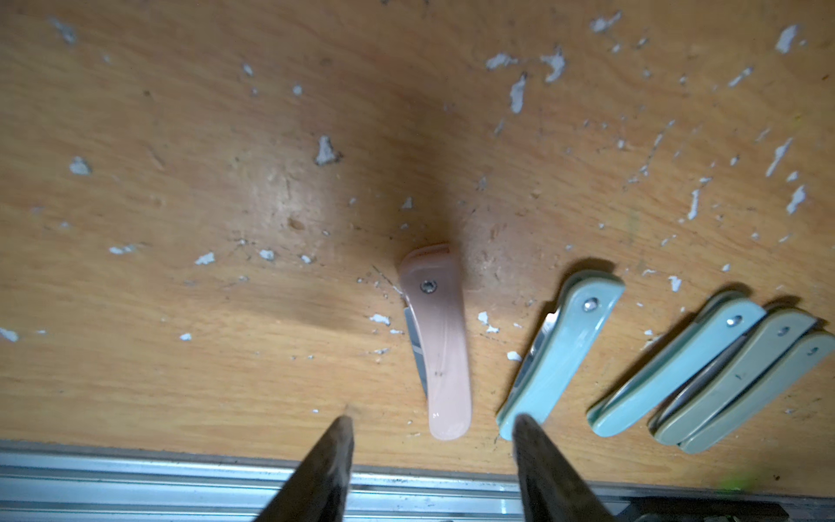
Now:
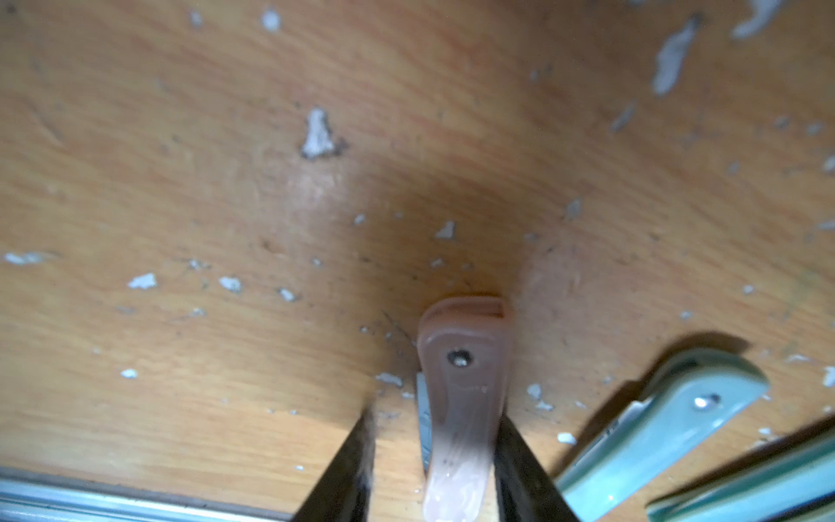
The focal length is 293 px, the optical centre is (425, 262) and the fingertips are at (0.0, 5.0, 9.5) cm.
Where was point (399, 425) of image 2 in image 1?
[390, 359]
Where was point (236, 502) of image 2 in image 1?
[262, 456]
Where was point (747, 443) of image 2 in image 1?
[640, 344]
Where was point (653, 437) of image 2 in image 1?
[565, 338]
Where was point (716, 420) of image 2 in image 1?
[600, 318]
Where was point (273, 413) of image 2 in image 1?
[295, 359]
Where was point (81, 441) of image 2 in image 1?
[139, 407]
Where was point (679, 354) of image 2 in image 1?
[571, 276]
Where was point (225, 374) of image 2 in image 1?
[259, 329]
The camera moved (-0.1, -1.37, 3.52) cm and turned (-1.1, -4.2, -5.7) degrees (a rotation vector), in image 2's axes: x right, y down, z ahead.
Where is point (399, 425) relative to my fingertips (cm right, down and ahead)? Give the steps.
Match in image 1: (390, 359)
Lens distortion: small
With the camera's turn undone = (390, 359) rotated by (1.1, 4.2, 5.7) degrees = (403, 349)
Disparity in y = 349 − 425 = -76 px
Pixels from centre = 349 − 262 = 87 px
Depth = (focal length × move down − pixels from centre × move ahead) ÷ disparity = (293 × (-1.37) − 87 × 3.52) ÷ (-76) = (-401.41 − 306.24) ÷ (-76) = -707.65 ÷ (-76) = 9.3 cm
Right of the camera ≈ -0.8 cm
Down from the camera ≈ 4.8 cm
From the fingertips = (right, down, depth) − fingertips = (-0.8, 4.8, 9.3) − (0.0, 5.0, 9.5) = (-0.8, -0.2, -0.2) cm
Is that point where the fingertips would close? yes
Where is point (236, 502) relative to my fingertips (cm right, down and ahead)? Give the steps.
Match in image 1: (262, 456)
Lens distortion: small
With the camera's turn undone = (262, 456) rotated by (1.1, 4.2, 5.7) degrees = (274, 426)
Disparity in y = 426 − 502 = -76 px
Pixels from centre = 426 − 262 = 164 px
Depth = (focal length × move down − pixels from centre × move ahead) ÷ disparity = (293 × (-1.37) − 164 × 3.52) ÷ (-76) = (-401.41 − 577.28) ÷ (-76) = -978.69 ÷ (-76) = 12.9 cm
Right of the camera ≈ -8.4 cm
Down from the camera ≈ 9.9 cm
From the fingertips = (right, down, depth) − fingertips = (-8.4, 9.9, 12.9) − (0.0, 5.0, 9.5) = (-8.4, 4.9, 3.4) cm
Is that point where the fingertips would close? no
